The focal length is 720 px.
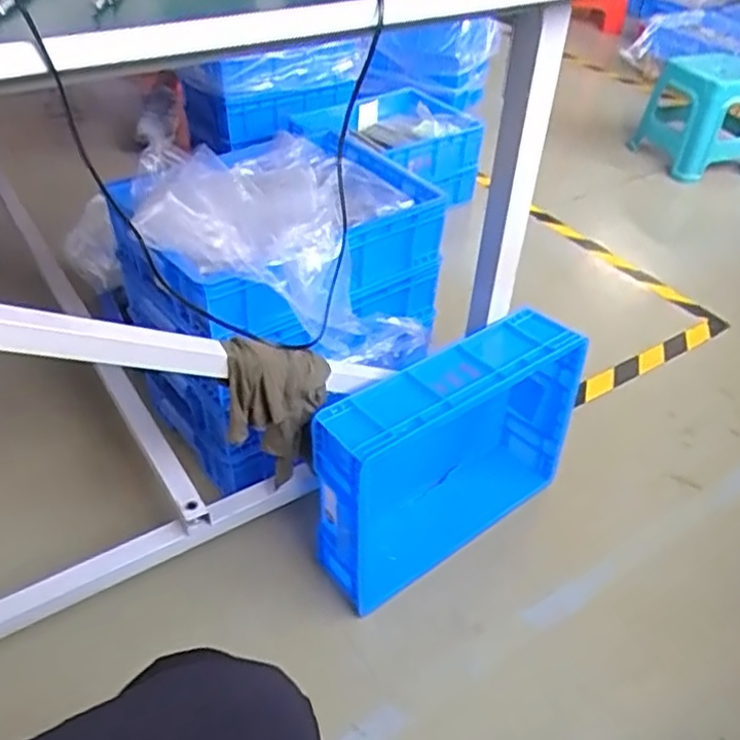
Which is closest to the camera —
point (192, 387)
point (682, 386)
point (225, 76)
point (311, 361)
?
point (311, 361)

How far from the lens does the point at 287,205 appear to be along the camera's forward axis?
1.000m

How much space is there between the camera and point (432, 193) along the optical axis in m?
1.043

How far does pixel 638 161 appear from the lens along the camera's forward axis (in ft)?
6.737

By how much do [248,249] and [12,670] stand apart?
589mm

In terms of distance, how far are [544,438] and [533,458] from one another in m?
0.037

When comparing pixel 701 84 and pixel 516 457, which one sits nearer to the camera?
pixel 516 457

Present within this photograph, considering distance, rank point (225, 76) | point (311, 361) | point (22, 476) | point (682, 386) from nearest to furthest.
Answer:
point (311, 361)
point (22, 476)
point (682, 386)
point (225, 76)

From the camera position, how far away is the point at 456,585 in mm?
1020

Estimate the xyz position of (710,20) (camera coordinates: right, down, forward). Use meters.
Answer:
(1.106, -1.136, 2.331)

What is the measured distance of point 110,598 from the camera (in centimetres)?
95.2

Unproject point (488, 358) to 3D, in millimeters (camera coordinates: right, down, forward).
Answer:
(168, -17, 1013)

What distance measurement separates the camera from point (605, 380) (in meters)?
1.367

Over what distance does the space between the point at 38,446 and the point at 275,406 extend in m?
0.503

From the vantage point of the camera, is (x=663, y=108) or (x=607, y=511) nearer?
(x=607, y=511)

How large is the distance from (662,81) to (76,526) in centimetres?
190.4

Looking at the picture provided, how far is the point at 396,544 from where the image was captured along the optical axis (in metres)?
1.042

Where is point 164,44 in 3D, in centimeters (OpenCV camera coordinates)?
(-13.6, -21.6, 47.7)

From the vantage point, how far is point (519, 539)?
3.553 ft

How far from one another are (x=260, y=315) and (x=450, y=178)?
0.911 meters

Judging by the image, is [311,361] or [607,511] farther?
[607,511]

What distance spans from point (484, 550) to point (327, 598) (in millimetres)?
249

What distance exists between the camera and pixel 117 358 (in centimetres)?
69.5
